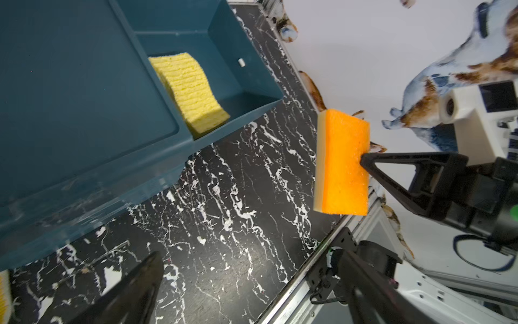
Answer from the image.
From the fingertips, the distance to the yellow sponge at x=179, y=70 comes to 238 mm.
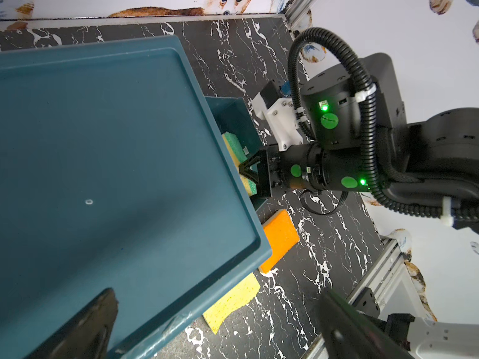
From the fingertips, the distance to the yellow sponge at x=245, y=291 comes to 309 mm.
